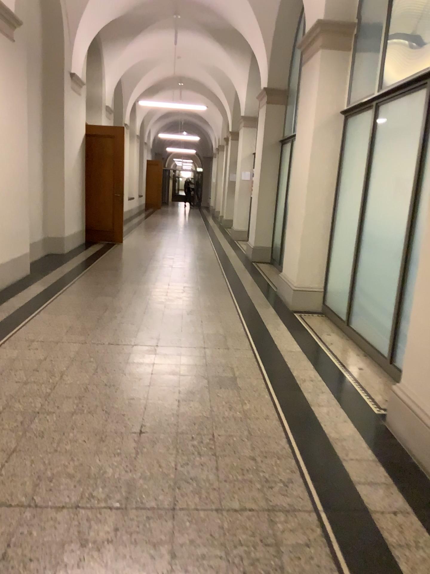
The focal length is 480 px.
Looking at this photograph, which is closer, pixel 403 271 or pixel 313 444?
pixel 313 444

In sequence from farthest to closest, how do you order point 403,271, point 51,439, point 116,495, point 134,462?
1. point 403,271
2. point 51,439
3. point 134,462
4. point 116,495

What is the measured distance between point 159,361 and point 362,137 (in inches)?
110

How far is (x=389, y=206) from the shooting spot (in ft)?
12.7

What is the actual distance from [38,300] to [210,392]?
8.62 feet

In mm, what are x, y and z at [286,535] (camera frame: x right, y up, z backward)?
(287, -1008, -1878)

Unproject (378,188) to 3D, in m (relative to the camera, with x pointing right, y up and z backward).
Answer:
(1.41, 0.79, -4.09)

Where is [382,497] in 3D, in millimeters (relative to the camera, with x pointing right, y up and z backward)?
(765, -983, -2154)

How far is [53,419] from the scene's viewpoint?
2668 millimetres

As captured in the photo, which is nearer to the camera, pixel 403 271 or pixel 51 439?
pixel 51 439

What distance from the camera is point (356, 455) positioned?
249cm

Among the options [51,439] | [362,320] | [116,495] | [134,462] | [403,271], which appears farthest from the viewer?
[362,320]

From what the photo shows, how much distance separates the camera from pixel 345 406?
309 centimetres

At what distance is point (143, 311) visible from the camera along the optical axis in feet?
16.1

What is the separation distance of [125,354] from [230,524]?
2.01 m

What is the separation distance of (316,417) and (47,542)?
1674 millimetres

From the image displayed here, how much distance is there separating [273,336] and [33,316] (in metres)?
2.27

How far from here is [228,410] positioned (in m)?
2.92

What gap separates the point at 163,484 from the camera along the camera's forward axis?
85.0 inches

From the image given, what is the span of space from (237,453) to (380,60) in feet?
11.4

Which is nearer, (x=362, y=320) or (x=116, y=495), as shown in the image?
(x=116, y=495)

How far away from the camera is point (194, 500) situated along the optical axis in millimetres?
2068

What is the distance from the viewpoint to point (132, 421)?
2699 mm
